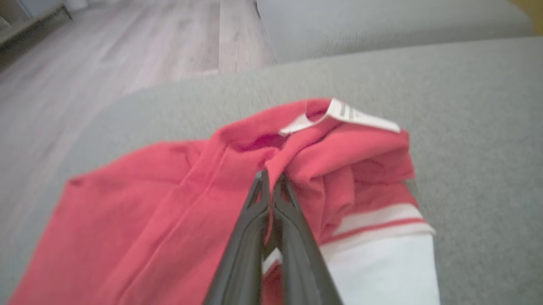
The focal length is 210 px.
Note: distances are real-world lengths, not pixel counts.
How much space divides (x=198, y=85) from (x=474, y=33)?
22.24 inches

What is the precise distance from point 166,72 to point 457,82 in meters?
1.153

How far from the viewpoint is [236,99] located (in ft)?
0.741

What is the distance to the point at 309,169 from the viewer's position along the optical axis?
0.322 ft

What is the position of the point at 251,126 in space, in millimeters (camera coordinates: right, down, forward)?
(-12, -23, 130)

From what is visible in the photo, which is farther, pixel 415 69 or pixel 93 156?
pixel 415 69

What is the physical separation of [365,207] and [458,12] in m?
0.565

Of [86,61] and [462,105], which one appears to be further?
[86,61]

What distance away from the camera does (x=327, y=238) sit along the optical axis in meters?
0.108

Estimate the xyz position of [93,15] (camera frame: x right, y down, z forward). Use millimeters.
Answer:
(-1637, -1352, 1795)

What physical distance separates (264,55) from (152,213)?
3.655 feet

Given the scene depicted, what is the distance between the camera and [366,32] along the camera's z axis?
0.397m

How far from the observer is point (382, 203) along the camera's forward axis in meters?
0.117

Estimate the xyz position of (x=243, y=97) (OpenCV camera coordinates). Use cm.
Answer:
(-3.1, -7.1, 22.6)

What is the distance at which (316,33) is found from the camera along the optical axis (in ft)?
1.446

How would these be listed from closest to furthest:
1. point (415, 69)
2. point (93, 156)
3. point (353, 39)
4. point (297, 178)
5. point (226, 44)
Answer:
1. point (297, 178)
2. point (93, 156)
3. point (415, 69)
4. point (353, 39)
5. point (226, 44)

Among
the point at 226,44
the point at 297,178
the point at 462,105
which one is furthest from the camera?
the point at 226,44

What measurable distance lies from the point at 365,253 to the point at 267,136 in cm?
8.3

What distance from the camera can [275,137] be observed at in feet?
0.425

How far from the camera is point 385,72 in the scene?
0.749ft

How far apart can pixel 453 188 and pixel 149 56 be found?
145.3 centimetres

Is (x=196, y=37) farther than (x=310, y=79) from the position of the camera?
Yes

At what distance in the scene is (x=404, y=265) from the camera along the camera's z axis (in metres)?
0.094
